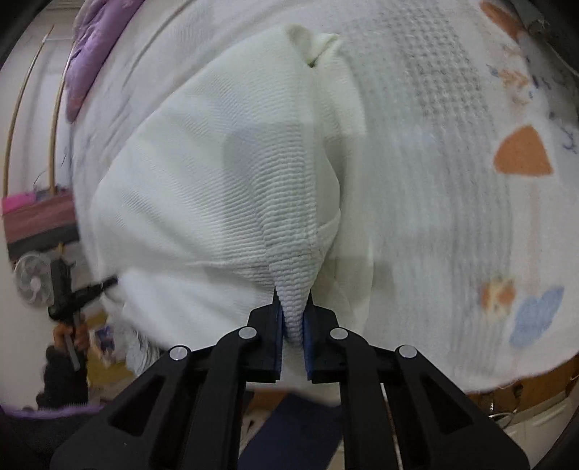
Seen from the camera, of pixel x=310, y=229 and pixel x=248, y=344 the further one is pixel x=310, y=229.
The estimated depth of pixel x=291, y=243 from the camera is 4.4 inches.
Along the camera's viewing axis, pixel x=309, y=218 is 4.4 inches out.
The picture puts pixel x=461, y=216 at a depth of 5.2 inches.
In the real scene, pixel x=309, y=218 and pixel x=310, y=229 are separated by 0.2 inches, point to point.
